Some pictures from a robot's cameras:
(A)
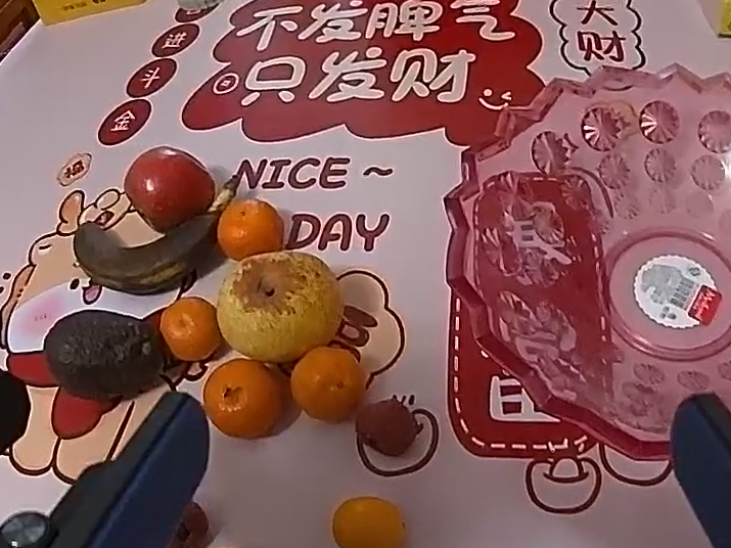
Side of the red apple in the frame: left.
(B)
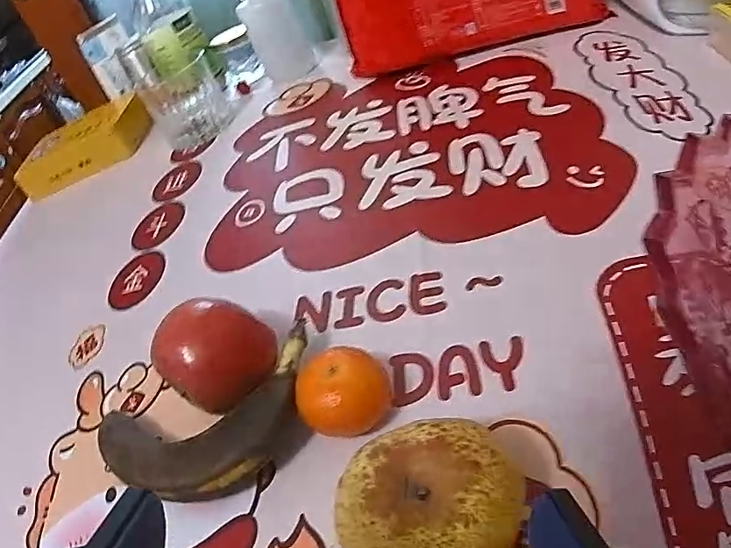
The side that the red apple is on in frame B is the left.
